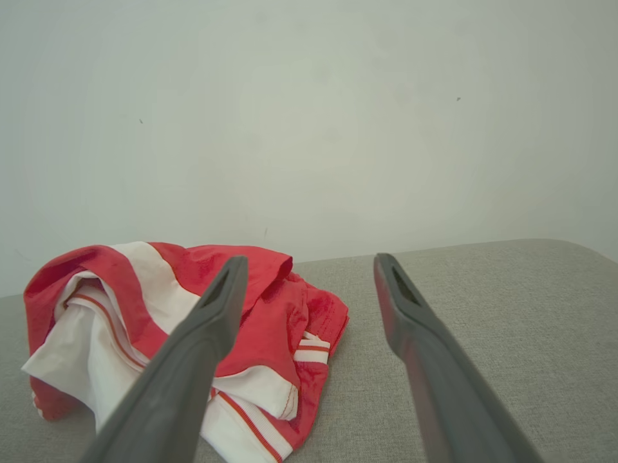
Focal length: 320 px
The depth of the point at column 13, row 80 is 61 cm.
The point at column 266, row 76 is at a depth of 57 cm.
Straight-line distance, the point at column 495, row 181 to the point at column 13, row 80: 93 cm.
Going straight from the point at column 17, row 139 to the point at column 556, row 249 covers 98 cm.
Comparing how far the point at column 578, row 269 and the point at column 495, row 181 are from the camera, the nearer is the point at column 578, row 269.
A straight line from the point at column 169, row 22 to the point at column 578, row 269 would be 72 cm long.
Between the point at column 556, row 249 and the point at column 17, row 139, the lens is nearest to the point at column 556, row 249.
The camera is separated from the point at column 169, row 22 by 56 cm.
